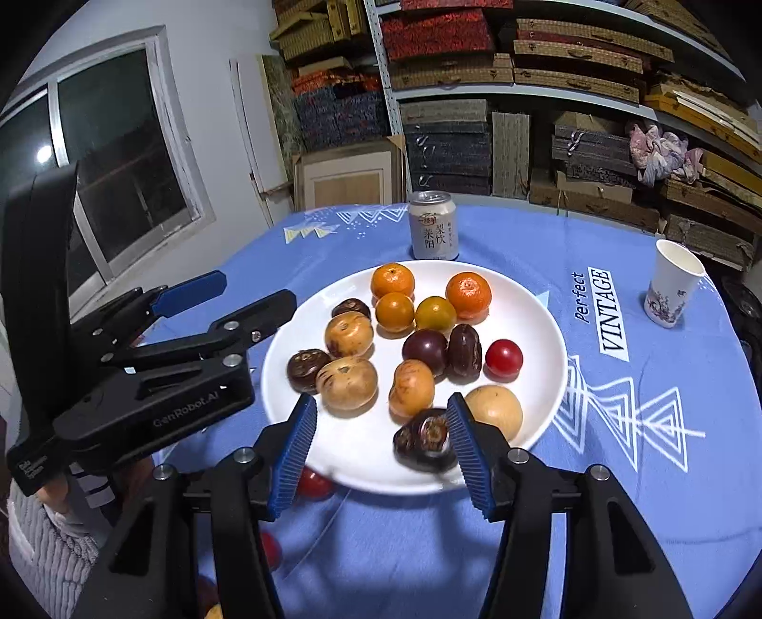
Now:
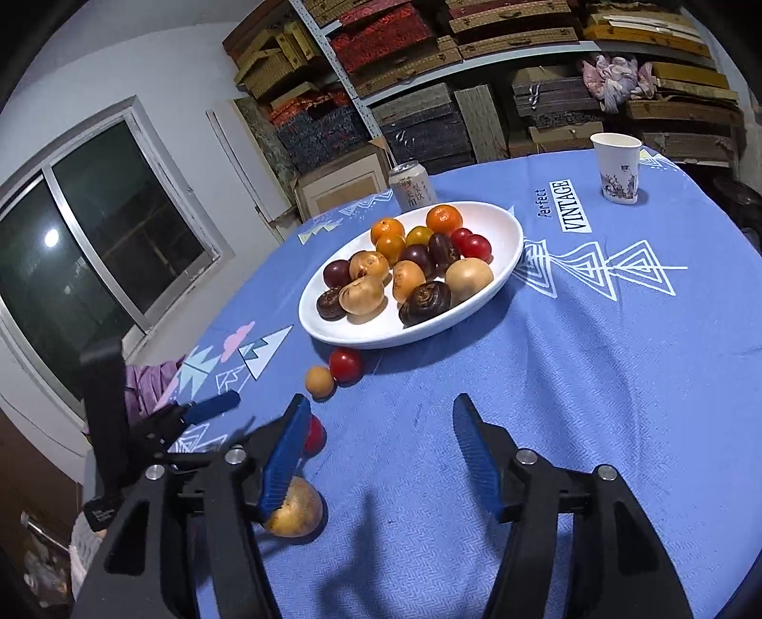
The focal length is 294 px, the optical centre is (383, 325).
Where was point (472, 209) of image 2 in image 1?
[506, 290]
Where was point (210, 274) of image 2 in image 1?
[186, 235]
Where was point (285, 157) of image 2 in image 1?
[295, 129]
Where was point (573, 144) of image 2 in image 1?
[596, 203]
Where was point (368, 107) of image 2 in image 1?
[397, 101]
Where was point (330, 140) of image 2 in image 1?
[347, 124]
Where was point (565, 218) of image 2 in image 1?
[603, 328]
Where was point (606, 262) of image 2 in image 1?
[636, 413]
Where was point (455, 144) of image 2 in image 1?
[475, 166]
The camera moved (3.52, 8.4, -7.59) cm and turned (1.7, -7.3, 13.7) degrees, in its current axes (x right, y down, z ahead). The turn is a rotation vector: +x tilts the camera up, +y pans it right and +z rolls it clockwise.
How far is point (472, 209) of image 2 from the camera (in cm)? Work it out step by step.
Match in image 1: (506, 290)
Lens distortion: too large to triangulate
Estimated depth ≈ 34.1 cm
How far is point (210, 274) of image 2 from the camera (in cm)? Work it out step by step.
Match in image 1: (186, 235)
Lens distortion: too large to triangulate
Estimated depth ≈ 129.4 cm
